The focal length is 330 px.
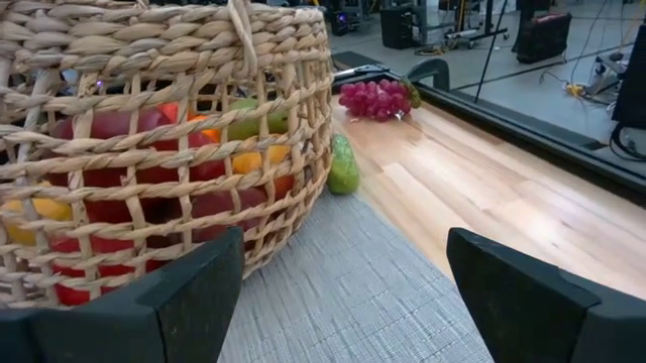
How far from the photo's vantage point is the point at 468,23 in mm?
4499

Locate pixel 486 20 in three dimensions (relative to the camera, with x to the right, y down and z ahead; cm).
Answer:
(220.0, -218.6, 433.8)

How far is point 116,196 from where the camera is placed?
0.522ft

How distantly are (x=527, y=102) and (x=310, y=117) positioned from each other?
291.5 centimetres

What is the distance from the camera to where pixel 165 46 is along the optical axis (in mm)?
162

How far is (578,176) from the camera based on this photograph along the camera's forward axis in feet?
1.03

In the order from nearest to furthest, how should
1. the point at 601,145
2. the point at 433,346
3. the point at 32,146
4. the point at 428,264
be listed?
the point at 32,146 < the point at 433,346 < the point at 428,264 < the point at 601,145

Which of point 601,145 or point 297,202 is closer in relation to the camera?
point 297,202

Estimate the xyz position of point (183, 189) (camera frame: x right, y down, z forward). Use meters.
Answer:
(-0.073, 0.003, 0.170)

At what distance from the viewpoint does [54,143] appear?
152mm

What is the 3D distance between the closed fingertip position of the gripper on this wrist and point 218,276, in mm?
46

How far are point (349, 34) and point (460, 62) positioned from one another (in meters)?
2.52

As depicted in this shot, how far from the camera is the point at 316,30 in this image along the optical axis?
8.77 inches

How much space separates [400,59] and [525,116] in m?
2.21

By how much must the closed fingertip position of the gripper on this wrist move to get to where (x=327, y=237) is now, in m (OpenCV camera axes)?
(-0.006, 0.031, 0.189)

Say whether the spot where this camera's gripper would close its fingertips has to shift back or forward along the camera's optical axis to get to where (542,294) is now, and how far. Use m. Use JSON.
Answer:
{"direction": "back", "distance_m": 0.042}

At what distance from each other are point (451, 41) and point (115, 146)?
499.0cm

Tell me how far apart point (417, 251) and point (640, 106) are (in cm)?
239.8

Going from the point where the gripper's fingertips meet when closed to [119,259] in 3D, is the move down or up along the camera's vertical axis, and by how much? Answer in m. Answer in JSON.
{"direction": "down", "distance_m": 0.022}

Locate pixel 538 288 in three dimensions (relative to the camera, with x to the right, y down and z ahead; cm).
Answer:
(4.5, 2.2, 6.8)

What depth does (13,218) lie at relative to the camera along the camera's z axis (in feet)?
0.53

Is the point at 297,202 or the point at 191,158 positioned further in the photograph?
the point at 297,202

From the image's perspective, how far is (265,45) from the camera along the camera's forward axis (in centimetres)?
18.6

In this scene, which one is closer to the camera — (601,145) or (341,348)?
(341,348)

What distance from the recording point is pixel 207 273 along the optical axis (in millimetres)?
77

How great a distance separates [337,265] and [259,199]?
0.321ft

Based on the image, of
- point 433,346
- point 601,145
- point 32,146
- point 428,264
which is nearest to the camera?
point 32,146
